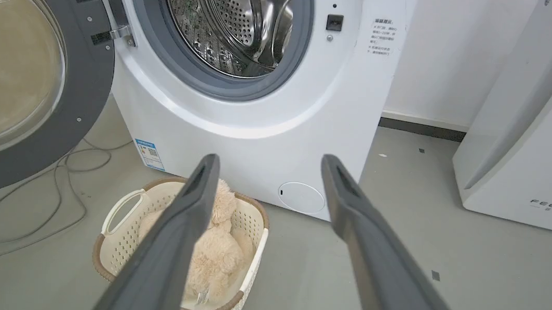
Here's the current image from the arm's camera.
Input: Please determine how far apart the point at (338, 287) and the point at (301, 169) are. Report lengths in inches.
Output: Around 10.4 inches.
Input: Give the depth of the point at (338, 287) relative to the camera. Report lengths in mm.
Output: Around 556 millimetres.
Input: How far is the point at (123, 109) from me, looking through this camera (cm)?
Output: Around 63.3 centimetres.
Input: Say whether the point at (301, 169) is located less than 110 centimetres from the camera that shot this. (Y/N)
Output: Y.
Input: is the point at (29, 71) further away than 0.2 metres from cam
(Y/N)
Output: Y.
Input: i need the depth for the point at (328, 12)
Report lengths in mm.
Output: Around 361 millimetres.
